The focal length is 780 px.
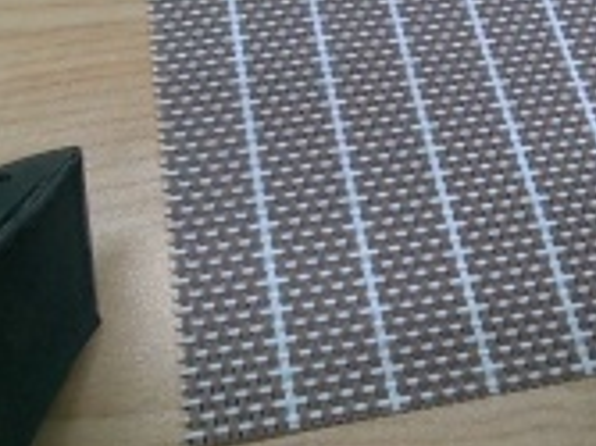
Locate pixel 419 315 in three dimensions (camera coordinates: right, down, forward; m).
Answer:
(0.016, 0.012, 0.103)

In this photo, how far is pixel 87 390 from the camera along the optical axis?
3.89 inches

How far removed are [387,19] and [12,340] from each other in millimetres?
75

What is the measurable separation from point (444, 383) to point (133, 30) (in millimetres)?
70

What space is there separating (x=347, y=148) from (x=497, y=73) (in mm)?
27

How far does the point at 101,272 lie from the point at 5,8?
47mm

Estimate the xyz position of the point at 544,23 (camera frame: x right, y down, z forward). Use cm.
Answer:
(4.0, -3.2, 12.0)

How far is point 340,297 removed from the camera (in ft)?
0.34

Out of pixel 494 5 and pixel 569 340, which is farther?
pixel 494 5

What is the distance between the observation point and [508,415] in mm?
98

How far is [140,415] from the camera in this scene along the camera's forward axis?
0.321 ft

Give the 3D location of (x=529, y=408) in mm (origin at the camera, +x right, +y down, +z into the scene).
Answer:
(29, 23, 98)

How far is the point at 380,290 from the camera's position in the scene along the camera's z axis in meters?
0.10

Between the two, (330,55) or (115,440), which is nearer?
(115,440)

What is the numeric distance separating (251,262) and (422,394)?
0.092 feet

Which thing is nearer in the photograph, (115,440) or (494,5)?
(115,440)

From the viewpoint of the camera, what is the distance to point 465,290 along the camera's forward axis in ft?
0.34

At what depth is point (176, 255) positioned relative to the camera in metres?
0.10

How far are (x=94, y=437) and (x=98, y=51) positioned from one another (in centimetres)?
5.6

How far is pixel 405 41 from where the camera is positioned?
11.9 centimetres

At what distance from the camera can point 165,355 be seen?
3.95 inches
